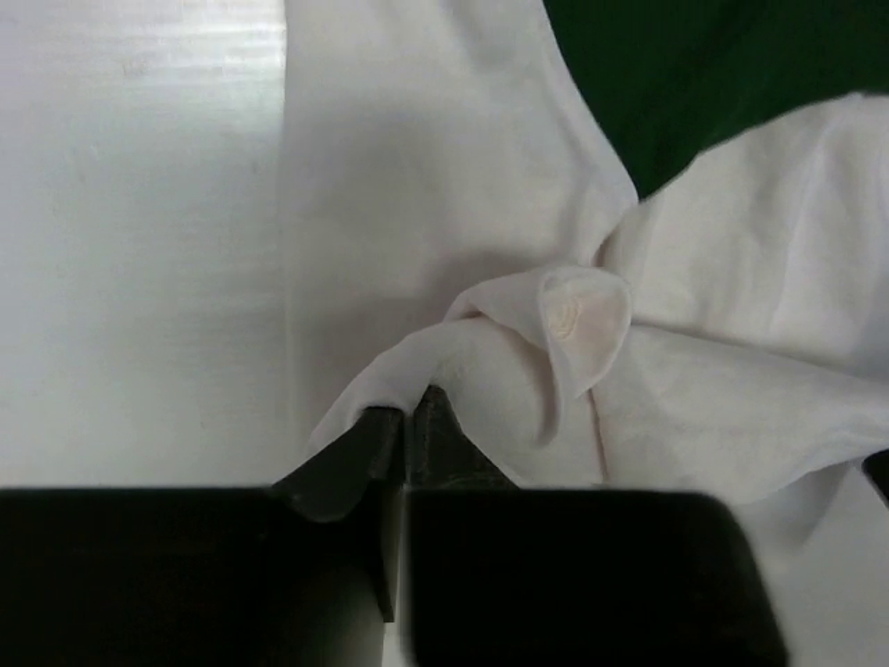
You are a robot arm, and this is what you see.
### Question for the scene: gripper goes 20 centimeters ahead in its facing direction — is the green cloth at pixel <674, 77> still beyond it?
no

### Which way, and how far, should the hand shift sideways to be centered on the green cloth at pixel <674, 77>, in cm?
right by 8.0 centimeters

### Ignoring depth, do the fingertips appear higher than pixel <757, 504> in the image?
yes

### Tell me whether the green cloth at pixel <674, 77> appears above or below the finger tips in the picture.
above

